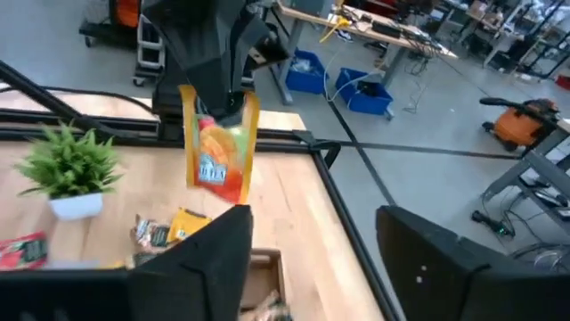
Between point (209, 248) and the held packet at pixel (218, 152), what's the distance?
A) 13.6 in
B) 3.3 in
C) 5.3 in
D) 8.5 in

C)

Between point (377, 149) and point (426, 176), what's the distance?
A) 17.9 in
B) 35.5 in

A)

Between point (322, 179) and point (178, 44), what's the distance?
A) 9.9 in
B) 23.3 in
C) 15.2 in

B)

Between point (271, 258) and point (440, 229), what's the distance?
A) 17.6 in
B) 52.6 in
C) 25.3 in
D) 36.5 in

A)

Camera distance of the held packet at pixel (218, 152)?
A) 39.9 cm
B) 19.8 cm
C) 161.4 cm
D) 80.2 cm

B)

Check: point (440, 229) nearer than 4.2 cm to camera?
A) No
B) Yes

A)

